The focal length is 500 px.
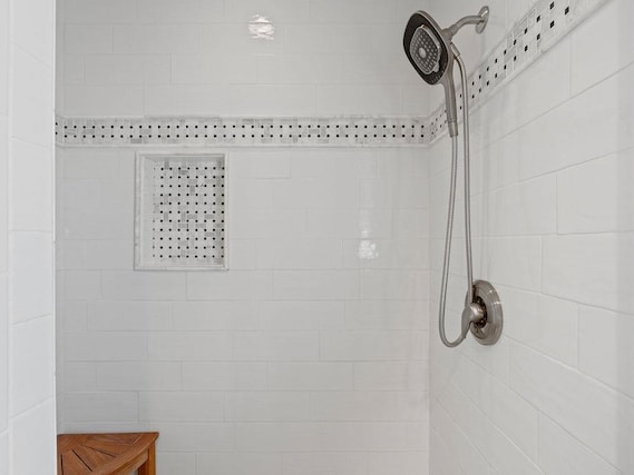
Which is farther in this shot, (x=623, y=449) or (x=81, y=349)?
(x=81, y=349)

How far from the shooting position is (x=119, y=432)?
2084 millimetres

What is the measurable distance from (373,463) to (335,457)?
16cm

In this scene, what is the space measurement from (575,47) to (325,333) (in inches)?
57.0

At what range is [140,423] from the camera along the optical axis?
2093 mm

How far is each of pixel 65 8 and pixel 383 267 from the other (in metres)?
1.72

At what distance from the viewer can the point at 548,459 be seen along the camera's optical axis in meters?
1.08

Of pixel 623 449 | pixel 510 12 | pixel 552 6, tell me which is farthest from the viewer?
pixel 510 12

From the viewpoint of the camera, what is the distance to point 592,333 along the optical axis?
92 centimetres

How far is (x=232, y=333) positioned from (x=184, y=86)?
1057 mm

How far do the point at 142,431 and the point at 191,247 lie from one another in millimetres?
795

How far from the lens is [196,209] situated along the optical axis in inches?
85.3

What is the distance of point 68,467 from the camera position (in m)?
1.78

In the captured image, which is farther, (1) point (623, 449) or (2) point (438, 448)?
(2) point (438, 448)

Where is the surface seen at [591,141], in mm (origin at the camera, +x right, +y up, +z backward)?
(496, 174, -916)

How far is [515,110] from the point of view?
4.10 feet

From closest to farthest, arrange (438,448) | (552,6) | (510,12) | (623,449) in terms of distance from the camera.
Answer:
(623,449) < (552,6) < (510,12) < (438,448)

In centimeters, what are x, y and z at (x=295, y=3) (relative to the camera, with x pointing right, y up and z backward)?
(-9, 98, -210)

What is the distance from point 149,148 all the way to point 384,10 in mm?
1143

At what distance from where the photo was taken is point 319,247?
2104 mm

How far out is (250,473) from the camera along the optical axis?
6.91 ft

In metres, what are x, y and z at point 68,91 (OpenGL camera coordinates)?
(-1.05, 0.62, -2.10)
